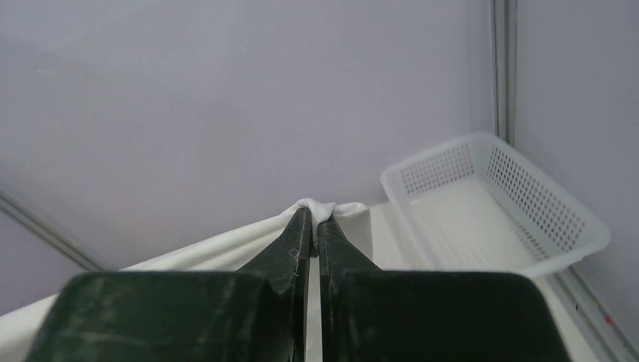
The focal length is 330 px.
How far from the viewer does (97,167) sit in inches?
30.52

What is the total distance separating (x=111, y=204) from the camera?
85.1 centimetres

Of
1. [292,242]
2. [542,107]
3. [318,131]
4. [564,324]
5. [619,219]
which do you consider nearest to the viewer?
[292,242]

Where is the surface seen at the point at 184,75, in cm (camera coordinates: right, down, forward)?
(-27.0, -21.1, 63.8)

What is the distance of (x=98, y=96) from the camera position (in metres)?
0.665

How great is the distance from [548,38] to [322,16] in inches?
14.24

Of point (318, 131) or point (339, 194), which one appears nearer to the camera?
point (318, 131)

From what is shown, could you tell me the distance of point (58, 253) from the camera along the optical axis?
92.7cm

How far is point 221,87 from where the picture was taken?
65.7 cm

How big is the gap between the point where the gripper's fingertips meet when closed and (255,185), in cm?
68.5

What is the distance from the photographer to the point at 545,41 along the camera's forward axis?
0.500 m

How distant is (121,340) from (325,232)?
8.4 cm

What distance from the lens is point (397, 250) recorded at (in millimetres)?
701

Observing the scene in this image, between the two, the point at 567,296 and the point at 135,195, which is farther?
the point at 135,195

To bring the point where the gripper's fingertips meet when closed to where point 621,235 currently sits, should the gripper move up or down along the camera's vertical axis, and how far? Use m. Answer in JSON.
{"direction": "down", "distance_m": 0.059}

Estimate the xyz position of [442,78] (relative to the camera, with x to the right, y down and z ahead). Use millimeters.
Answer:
(243, -207, 651)

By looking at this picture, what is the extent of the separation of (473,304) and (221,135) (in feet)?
2.433

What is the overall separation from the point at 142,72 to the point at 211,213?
390 mm

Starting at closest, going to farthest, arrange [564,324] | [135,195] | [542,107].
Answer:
[564,324] < [542,107] < [135,195]

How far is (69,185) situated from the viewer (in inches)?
31.98

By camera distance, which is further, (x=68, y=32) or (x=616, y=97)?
(x=68, y=32)

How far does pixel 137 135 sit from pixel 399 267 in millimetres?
639

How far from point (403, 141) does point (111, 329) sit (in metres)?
0.747

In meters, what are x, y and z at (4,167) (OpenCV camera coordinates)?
(-0.758, -0.035, 0.774)

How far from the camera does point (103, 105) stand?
0.676 metres

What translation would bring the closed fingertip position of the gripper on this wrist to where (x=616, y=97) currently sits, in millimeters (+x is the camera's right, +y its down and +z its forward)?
(364, -120, 245)

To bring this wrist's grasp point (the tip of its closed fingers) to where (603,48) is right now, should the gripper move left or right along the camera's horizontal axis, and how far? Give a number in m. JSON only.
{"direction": "right", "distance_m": 0.346}
